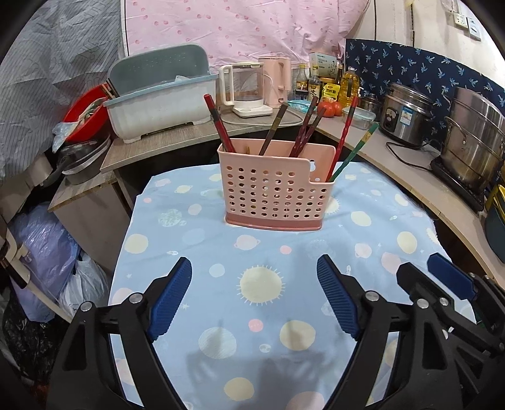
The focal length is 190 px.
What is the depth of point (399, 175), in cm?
45.3
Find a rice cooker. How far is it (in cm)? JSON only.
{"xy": [407, 117], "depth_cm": 55.1}
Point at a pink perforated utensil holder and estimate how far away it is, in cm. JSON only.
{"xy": [276, 189], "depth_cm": 30.3}
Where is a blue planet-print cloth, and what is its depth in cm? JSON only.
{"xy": [262, 284], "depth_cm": 27.1}
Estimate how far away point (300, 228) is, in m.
0.350
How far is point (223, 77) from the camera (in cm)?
61.3
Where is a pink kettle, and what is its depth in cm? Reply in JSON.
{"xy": [278, 79], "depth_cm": 70.8}
